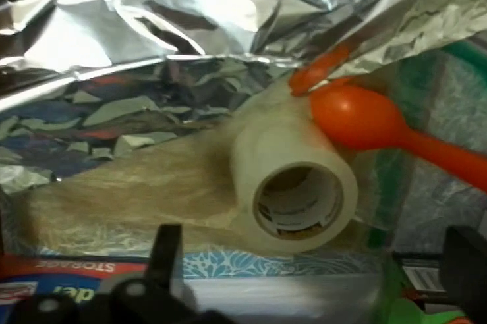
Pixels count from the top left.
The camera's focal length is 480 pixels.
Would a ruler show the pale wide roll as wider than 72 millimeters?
No
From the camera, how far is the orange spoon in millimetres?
About 253 millimeters
